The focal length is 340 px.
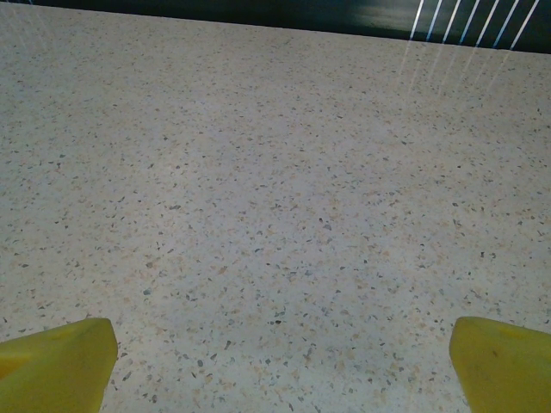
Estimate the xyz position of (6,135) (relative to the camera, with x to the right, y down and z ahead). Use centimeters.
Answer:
(-22.0, -6.1, 27.1)

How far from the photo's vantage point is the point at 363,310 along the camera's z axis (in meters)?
0.182

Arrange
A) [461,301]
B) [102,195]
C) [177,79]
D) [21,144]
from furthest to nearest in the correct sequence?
[177,79] → [21,144] → [102,195] → [461,301]

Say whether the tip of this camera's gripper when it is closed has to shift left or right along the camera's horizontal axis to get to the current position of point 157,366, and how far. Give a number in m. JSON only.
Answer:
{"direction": "left", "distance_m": 0.059}

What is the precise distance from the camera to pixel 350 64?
1.130ft

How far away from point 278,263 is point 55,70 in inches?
12.31

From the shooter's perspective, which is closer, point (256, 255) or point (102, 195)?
point (256, 255)

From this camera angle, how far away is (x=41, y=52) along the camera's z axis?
0.359 meters

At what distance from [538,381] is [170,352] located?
15.1cm

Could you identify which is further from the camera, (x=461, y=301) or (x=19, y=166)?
(x=19, y=166)

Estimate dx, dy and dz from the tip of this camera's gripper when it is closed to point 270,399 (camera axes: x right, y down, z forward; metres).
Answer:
(-0.004, 0.053, 0.061)

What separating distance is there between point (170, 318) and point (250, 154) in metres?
0.133

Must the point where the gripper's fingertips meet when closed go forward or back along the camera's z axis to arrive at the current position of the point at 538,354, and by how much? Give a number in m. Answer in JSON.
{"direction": "back", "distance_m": 0.024}

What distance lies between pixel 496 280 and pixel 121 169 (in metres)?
0.257

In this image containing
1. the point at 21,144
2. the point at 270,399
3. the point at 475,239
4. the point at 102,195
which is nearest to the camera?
the point at 270,399

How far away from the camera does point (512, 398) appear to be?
71mm

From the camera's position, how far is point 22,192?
233mm

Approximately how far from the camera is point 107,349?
0.092m

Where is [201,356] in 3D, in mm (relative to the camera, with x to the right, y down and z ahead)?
(-37, 73, 166)

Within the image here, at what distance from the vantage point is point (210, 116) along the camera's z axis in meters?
0.288

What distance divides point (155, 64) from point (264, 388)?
12.65 inches

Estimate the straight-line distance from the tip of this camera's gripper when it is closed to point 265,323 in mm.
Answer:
88

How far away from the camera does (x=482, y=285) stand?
191mm

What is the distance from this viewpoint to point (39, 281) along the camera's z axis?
0.191m

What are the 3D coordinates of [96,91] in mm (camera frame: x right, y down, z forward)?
(-168, -110, 311)

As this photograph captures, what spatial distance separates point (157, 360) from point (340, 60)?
1.050 ft
